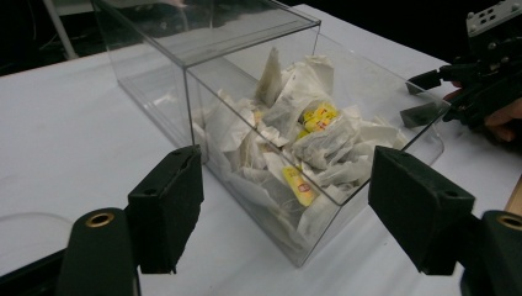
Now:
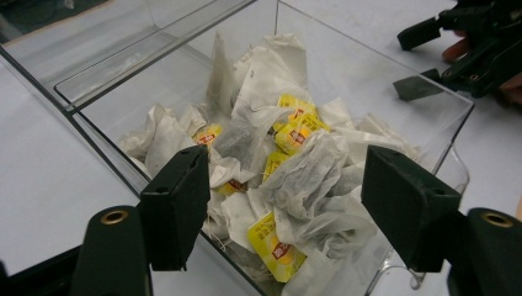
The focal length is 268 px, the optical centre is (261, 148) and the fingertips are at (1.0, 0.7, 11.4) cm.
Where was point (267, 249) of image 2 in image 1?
[295, 183]
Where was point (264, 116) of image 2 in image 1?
[300, 101]
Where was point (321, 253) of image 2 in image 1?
[336, 188]
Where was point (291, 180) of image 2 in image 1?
[317, 143]
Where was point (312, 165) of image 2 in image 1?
[332, 135]
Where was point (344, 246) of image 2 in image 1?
[351, 191]
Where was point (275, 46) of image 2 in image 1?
[311, 63]
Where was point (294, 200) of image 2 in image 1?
[318, 153]
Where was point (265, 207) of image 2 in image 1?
[294, 161]
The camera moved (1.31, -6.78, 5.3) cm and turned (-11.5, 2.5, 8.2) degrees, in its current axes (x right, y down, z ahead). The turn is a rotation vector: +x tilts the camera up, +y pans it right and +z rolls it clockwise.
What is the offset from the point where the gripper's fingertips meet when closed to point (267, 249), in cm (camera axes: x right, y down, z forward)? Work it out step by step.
In image 1: (295, 183)
Lens distortion: small
Without the rotation = (295, 183) rotated by (11.5, -2.5, -8.2) degrees = (284, 125)
Shift in y = 125 − 249 = -124 px
Pixels from centre = 125 − 148 = -23 px
Depth = (focal length × move down − pixels from centre × move ahead) / shift = (268 × (-6.78) − (-23) × 5.3) / (-124) = (-1817.04 − (-121.9)) / (-124) = -1695.14 / (-124) = 13.7 cm
Right of the camera = (x − centre x) × depth / focal length = (267 − 261) × 13.7 / 268 = 0.3 cm
Down from the camera = (y − centre y) × depth / focal length = (249 − 148) × 13.7 / 268 = 5.2 cm
From the fingertips = (right, down, depth) − fingertips = (0.3, 5.2, 13.7) − (1.0, 0.7, 11.4) = (-0.7, 4.5, 2.3) cm
Would the fingertips close on that exact spot? no
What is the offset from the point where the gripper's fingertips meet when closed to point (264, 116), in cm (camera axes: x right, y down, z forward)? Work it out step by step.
In image 1: (300, 101)
Lens distortion: small
Without the rotation = (300, 101) rotated by (11.5, -2.5, -8.2) degrees = (279, 39)
Shift in y = 39 − 116 = -77 px
Pixels from centre = 39 − 148 = -109 px
Depth = (focal length × move down − pixels from centre × move ahead) / shift = (268 × (-6.78) − (-109) × 5.3) / (-77) = (-1817.04 − (-577.7)) / (-77) = -1239.34 / (-77) = 16.1 cm
Right of the camera = (x − centre x) × depth / focal length = (264 − 261) × 16.1 / 268 = 0.2 cm
Down from the camera = (y − centre y) × depth / focal length = (116 − 148) × 16.1 / 268 = -1.9 cm
From the fingertips = (right, down, depth) − fingertips = (0.2, -1.9, 16.1) − (1.0, 0.7, 11.4) = (-0.8, -2.6, 4.7) cm
Would the fingertips close on that exact spot? no
